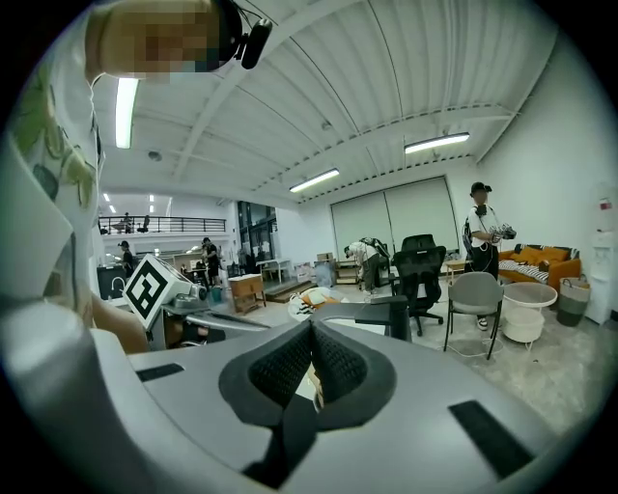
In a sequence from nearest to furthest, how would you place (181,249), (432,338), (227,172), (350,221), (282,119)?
1. (432,338)
2. (282,119)
3. (227,172)
4. (350,221)
5. (181,249)

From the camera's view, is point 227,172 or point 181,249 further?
point 181,249

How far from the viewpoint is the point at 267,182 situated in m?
3.448

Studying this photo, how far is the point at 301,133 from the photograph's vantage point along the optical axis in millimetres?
2016

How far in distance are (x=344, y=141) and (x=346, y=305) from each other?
280.4cm

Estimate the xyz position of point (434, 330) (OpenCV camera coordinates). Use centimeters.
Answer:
(147.9, 96.8, 134.9)

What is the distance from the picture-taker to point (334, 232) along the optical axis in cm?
489.1

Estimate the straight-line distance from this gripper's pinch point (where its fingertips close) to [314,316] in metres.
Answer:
0.720

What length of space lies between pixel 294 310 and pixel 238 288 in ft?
5.057

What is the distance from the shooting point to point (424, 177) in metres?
3.200

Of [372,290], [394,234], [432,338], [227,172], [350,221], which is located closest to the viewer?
[432,338]

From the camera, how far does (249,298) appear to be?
3311 millimetres

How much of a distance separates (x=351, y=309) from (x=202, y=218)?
8.079 m

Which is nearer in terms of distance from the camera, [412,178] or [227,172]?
[227,172]

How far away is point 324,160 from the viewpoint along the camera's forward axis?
8.845ft

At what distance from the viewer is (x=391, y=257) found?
13.008ft

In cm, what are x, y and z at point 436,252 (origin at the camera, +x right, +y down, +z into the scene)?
(119.0, 1.0, 115.7)

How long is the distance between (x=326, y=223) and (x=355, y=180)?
1.652m

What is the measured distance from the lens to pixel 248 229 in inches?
230.48

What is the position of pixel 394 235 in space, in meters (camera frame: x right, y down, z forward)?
(2.370, -0.444, 3.916)

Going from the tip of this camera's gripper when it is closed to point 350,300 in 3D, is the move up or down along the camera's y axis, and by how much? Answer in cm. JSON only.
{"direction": "down", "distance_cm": 102.9}

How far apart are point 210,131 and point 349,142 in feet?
7.508

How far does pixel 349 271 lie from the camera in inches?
182.00

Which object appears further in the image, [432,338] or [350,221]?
[350,221]

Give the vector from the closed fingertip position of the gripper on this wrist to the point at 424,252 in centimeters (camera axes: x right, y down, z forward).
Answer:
(107.5, -4.3, 109.8)

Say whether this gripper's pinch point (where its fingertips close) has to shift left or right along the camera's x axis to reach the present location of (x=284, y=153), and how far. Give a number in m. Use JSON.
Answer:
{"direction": "left", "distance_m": 0.536}

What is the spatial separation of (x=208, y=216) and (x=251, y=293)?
5560mm
